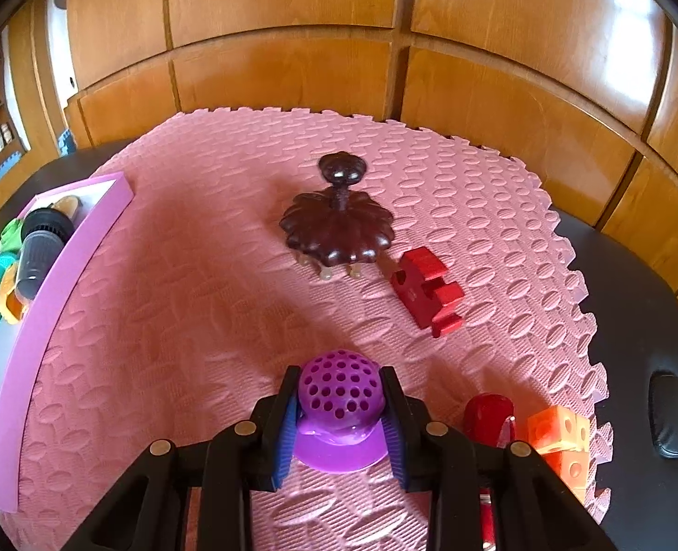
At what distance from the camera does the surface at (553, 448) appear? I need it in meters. ~0.087 m.
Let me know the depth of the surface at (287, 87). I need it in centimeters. ~35.9 cm.
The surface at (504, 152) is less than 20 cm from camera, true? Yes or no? No.
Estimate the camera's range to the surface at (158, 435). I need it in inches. ~4.1 in.
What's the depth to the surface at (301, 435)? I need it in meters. ~0.108 m.
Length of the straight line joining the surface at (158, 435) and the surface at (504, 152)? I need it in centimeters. ~48.0 cm.
